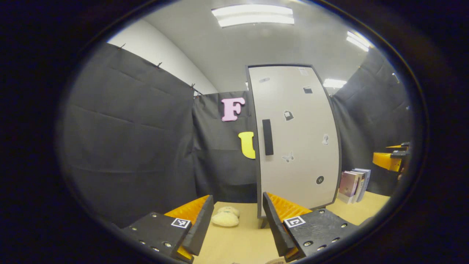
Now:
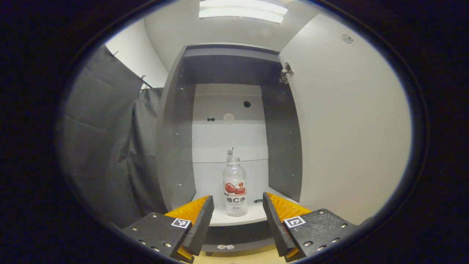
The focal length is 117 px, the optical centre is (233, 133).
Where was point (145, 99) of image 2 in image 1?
[201, 104]
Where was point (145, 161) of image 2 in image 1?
[209, 155]
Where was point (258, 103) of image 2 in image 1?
hidden
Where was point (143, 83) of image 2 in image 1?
[195, 91]
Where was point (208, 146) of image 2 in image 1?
hidden
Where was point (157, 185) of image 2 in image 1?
[219, 174]
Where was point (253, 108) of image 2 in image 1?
hidden
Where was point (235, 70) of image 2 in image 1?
hidden
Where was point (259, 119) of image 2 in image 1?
hidden
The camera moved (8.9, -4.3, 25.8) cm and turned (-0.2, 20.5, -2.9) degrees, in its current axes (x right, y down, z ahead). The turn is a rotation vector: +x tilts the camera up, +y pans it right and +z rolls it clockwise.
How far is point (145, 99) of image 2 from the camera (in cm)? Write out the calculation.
Same point in image 1: (201, 104)
Lens distortion: too large to triangulate
Depth ≈ 100.2 cm
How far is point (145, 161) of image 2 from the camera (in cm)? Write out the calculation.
Same point in image 1: (209, 155)
Lens distortion: too large to triangulate
Depth ≈ 76.1 cm
